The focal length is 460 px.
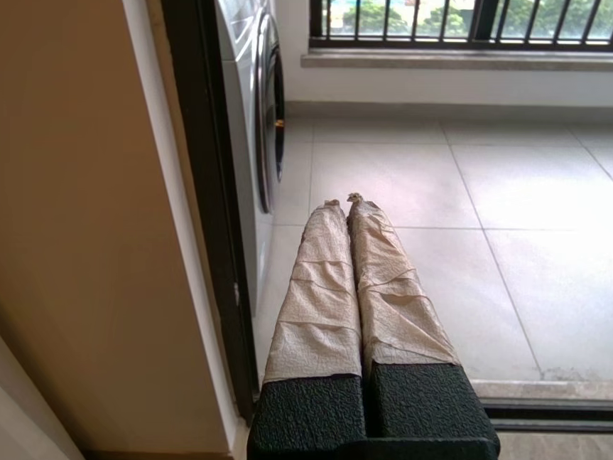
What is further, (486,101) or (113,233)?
(486,101)

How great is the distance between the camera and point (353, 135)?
84.54 inches

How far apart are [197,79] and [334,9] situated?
206.6cm

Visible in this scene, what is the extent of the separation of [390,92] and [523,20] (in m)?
0.732

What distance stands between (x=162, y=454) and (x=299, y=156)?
4.449ft

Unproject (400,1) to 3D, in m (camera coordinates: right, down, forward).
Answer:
(0.465, -1.136, 2.318)

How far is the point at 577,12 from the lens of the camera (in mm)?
2255

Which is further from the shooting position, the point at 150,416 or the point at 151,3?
the point at 150,416

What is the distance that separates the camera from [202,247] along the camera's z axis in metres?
0.710

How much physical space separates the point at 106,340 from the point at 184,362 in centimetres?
13.0

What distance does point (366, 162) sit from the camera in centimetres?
198.8

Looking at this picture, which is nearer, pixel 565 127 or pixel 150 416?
pixel 150 416

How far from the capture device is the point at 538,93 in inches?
89.82

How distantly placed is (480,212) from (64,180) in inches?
59.07

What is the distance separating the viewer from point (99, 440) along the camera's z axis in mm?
965

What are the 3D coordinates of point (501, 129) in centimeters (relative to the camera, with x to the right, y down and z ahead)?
(90.3, -46.5, 215.5)

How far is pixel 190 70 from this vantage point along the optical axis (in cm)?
54.2

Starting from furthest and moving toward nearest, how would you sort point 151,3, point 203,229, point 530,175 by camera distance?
point 530,175 > point 203,229 > point 151,3

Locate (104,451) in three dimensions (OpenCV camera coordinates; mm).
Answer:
(-436, 478, 977)

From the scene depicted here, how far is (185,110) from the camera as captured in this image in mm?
573

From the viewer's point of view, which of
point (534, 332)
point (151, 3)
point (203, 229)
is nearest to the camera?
point (151, 3)

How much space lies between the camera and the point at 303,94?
2.429 m

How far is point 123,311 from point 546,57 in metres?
2.312
